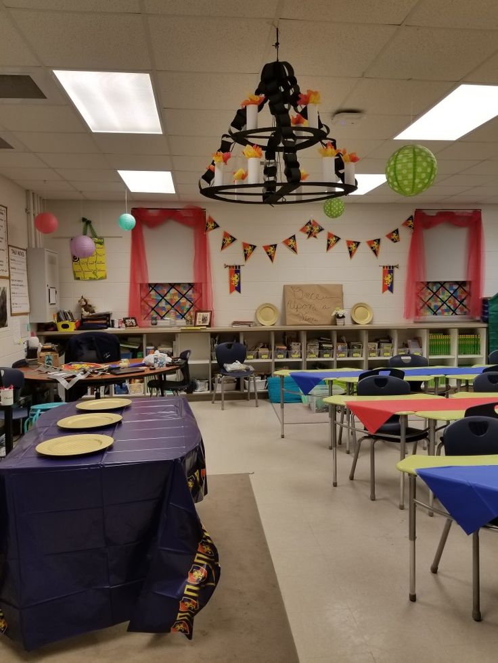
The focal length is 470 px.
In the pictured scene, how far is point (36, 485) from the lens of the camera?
1.96 meters

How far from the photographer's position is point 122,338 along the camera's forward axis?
273 inches

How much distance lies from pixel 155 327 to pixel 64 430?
448cm

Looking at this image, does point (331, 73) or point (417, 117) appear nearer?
point (331, 73)

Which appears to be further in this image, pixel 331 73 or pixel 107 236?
pixel 107 236

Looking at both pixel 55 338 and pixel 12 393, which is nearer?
pixel 12 393

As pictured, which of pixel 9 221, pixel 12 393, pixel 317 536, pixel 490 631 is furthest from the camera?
pixel 9 221

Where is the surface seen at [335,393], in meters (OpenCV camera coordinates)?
(1.06, 0.75, 5.71)

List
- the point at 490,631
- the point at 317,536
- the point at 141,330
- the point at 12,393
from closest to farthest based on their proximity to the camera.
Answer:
the point at 490,631 → the point at 317,536 → the point at 12,393 → the point at 141,330

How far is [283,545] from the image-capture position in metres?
2.86

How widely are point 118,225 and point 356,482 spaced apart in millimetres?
5084

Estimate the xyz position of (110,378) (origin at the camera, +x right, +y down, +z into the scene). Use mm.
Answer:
(-1263, 432, 4266)

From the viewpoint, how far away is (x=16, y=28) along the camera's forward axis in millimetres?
2561

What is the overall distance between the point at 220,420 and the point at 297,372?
144 centimetres

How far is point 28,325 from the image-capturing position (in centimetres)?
602

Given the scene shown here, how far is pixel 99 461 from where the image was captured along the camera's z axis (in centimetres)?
202

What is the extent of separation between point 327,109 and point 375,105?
365 millimetres

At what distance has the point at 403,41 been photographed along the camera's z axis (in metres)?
2.76

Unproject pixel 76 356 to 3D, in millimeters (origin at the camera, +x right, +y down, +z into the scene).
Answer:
(-1959, 285, 5316)

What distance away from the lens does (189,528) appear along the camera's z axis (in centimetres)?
209

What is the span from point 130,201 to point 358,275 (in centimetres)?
367

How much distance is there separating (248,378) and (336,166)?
14.1 feet

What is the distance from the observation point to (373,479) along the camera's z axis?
348cm
